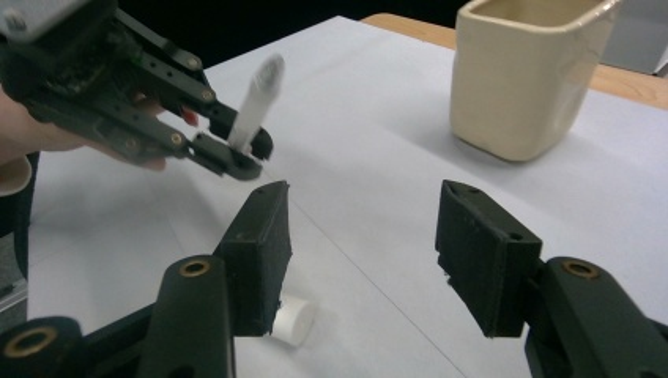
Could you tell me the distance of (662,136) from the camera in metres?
0.27

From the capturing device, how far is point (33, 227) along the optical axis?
0.30 meters

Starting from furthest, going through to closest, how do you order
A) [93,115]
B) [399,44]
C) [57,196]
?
[399,44]
[57,196]
[93,115]

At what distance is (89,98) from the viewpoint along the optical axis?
17.4 cm

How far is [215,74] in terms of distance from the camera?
1.617 ft

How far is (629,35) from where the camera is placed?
50.99 inches

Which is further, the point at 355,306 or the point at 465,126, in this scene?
the point at 465,126

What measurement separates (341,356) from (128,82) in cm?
19.5

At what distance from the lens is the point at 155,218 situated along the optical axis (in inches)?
11.54

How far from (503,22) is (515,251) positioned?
0.20 metres

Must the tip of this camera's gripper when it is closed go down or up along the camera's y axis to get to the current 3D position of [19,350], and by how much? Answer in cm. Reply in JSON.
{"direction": "down", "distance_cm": 1.8}

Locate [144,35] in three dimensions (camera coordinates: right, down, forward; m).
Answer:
(-0.108, -0.087, 0.194)

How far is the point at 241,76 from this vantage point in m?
0.48

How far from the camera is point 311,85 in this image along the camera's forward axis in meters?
0.43

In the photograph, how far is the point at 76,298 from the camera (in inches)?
9.57

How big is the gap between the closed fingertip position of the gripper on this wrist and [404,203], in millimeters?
157

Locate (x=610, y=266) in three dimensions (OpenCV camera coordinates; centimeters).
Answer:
(16.4, 4.7, 20.1)

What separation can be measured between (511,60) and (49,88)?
264mm

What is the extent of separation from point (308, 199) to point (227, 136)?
9.5 centimetres

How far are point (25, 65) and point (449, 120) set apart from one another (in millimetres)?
283

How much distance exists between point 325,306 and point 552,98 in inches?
7.93

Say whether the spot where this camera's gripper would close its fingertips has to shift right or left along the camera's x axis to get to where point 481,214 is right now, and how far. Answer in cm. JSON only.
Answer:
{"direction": "right", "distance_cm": 2.6}

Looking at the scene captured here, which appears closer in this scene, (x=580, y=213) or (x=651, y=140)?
(x=580, y=213)

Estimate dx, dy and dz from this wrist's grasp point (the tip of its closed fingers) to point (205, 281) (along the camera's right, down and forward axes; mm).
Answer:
(-33, 11, -49)

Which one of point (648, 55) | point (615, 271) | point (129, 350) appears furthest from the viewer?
point (648, 55)

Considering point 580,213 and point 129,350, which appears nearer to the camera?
point 129,350

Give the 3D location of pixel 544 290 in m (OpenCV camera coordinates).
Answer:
(0.042, 0.020, 0.067)
